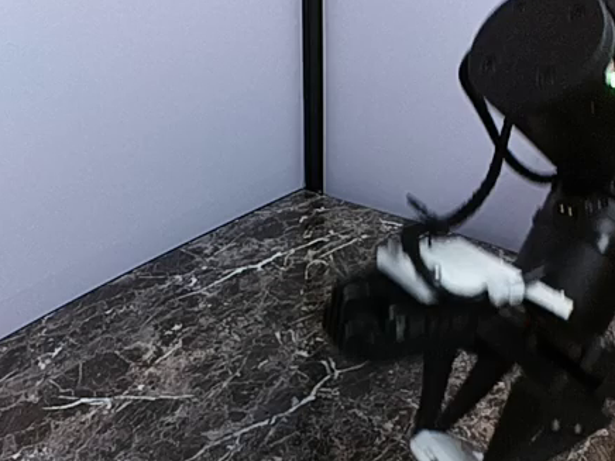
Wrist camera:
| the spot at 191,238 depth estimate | 82.4 centimetres |
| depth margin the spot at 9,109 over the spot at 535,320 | 33.9 centimetres |
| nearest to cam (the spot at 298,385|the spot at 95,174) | the spot at 298,385 |
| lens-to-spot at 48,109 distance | 56.9 centimetres |
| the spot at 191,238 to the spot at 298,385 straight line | 41.9 centimetres |
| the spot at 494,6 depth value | 68.6 centimetres |
